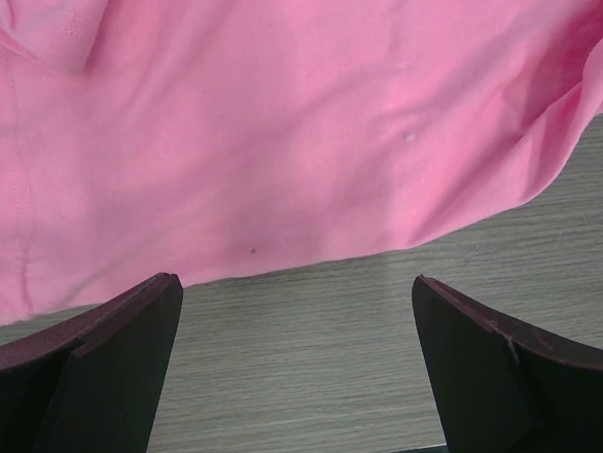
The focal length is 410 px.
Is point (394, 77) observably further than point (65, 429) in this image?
Yes

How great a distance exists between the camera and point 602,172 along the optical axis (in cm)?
22.8

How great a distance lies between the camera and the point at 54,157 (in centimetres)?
19.9

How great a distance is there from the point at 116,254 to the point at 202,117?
82 mm

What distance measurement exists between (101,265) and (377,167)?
0.151 meters

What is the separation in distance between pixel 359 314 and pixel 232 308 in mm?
71

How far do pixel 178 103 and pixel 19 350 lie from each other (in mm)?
149

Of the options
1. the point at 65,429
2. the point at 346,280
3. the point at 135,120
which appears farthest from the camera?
the point at 346,280

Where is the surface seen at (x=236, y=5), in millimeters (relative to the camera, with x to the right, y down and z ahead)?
(-31, -106, 196)

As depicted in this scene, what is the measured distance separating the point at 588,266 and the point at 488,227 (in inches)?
2.71

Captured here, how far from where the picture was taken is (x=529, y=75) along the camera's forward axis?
0.692ft

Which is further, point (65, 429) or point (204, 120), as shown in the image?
point (204, 120)

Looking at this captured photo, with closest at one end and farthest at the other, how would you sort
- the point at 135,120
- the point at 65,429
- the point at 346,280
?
the point at 65,429 < the point at 135,120 < the point at 346,280

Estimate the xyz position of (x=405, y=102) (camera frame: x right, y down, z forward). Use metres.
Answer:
(0.054, -0.064, 0.208)

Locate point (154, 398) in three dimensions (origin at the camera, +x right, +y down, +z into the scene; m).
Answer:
(-0.045, 0.053, 0.123)

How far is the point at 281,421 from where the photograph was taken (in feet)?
0.759

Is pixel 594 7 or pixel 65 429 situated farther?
pixel 594 7

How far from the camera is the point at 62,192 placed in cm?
20.2

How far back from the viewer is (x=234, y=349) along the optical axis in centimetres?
22.3

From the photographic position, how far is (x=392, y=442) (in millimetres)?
240

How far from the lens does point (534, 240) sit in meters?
0.230

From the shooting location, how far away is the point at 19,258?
0.202 metres

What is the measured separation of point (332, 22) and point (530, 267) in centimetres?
17.4
